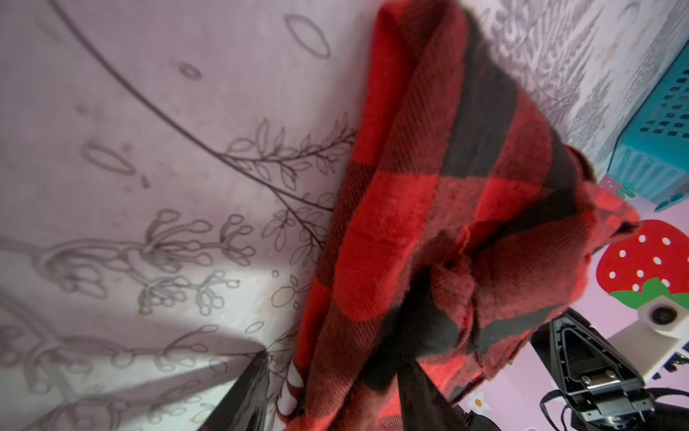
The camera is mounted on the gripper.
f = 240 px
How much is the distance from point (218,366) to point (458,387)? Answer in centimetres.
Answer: 13.2 centimetres
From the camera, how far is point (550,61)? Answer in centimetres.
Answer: 12.0 centimetres
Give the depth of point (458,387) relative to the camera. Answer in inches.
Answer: 5.5 inches
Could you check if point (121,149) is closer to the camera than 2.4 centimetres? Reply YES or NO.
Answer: NO
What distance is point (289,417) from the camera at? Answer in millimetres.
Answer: 99 millimetres
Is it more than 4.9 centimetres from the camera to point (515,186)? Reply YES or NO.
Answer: YES
